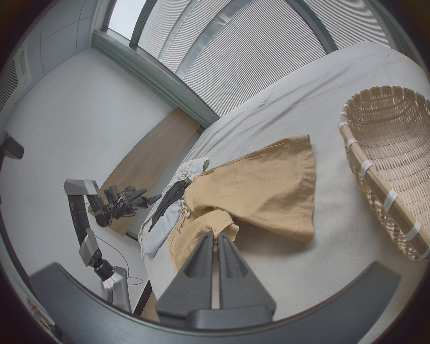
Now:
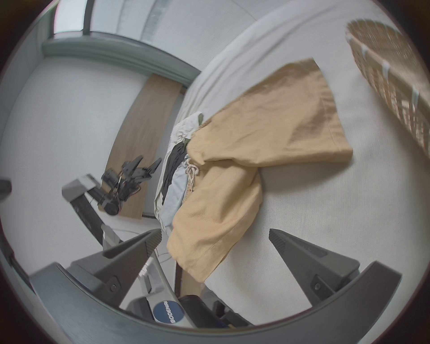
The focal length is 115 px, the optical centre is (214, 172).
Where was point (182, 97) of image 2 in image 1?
[197, 136]
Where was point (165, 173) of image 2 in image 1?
[161, 203]
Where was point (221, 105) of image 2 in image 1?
[225, 159]
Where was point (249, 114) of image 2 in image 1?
[241, 178]
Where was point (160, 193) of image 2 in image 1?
[150, 220]
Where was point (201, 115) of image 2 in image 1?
[207, 161]
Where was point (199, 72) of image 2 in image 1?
[218, 118]
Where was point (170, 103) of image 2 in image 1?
[185, 139]
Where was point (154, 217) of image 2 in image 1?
[136, 239]
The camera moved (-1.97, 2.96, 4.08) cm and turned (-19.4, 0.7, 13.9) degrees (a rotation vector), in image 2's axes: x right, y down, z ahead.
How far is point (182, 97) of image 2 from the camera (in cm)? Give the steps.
Same point in image 1: (197, 136)
Lens distortion: too large to triangulate
Depth by eye ≈ 120.1 cm
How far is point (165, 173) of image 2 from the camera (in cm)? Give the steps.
Same point in image 1: (161, 203)
Lens distortion: small
Corrected for the turn = (161, 203) rotated by (19.4, -0.7, -13.9) degrees = (166, 175)
Disparity in y = 175 − 173 = 2 px, too small to triangulate
Depth by eye ≈ 65.5 cm
